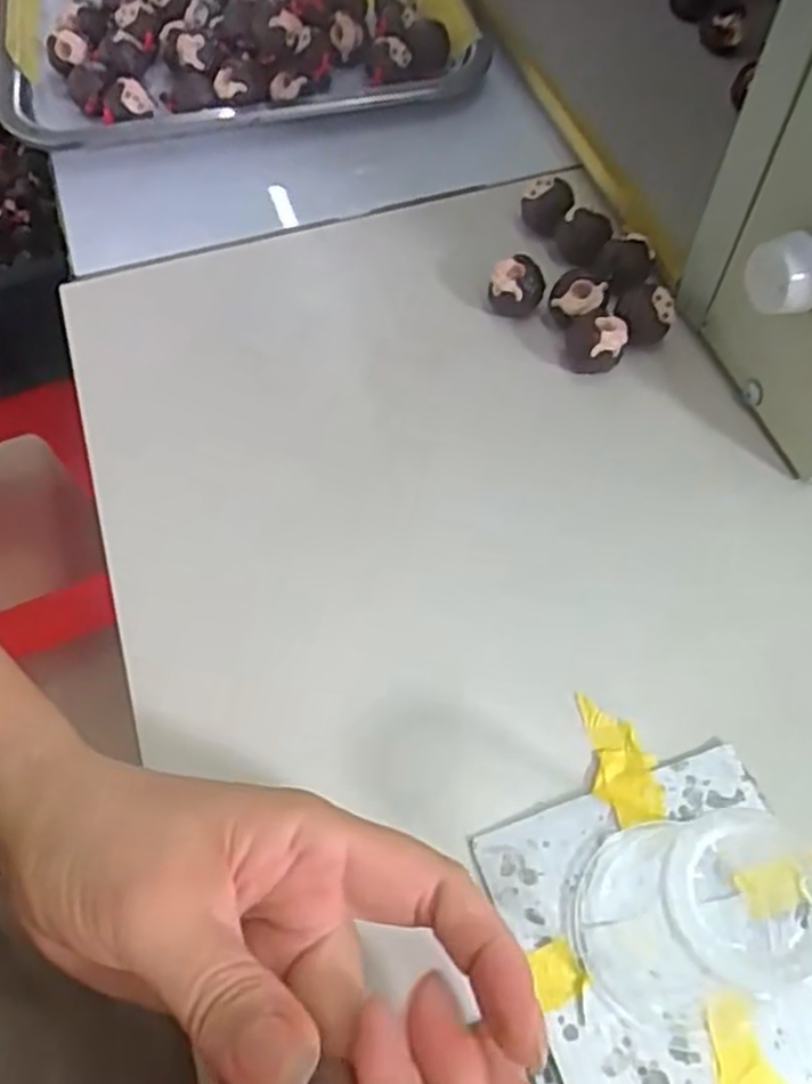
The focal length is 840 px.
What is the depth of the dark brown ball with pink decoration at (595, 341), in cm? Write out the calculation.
Edge pixels: (563, 344), (628, 344)
True size: about 2.8 cm
Size in pixels = 628 - 563 = 65 px
Depth = focal length * true size / size in pixels = 840 * 2.8 / 65 = 36.2 cm
